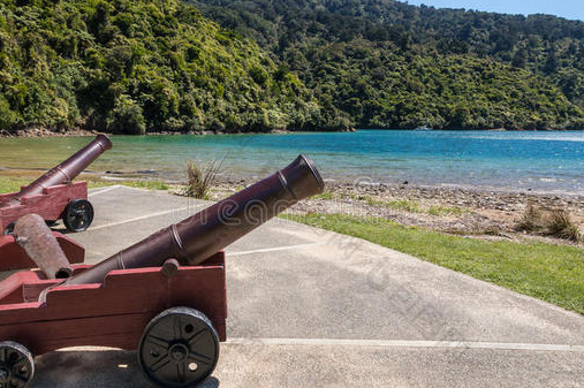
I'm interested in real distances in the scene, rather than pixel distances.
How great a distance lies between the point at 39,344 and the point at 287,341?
181 centimetres

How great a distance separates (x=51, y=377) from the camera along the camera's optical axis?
3.18 meters

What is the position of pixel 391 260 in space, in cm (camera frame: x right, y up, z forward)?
(135, -91, 609)

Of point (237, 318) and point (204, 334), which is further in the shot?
point (237, 318)

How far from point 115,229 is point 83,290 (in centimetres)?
484

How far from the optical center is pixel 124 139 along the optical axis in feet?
218

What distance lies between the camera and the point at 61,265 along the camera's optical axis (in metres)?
3.90

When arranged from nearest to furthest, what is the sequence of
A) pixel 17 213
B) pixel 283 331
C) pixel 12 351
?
pixel 12 351, pixel 283 331, pixel 17 213

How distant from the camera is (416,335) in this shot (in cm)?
389

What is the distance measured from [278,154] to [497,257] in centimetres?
3956

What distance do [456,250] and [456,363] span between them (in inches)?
162

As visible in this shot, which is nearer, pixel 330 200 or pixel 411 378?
pixel 411 378

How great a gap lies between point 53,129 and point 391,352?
76693 mm

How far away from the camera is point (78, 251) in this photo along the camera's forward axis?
528 cm

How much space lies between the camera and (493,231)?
10.8 metres

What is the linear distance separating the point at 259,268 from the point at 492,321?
276 cm

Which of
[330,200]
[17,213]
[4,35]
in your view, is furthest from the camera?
[4,35]

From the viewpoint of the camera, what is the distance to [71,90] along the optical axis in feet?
263

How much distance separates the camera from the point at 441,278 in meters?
5.43

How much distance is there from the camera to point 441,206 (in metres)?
16.1

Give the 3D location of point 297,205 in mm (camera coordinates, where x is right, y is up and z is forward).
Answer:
(172, -331, 12921)

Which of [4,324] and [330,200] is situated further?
[330,200]

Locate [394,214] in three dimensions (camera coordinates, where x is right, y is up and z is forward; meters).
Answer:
(2.99, -0.60, 13.07)
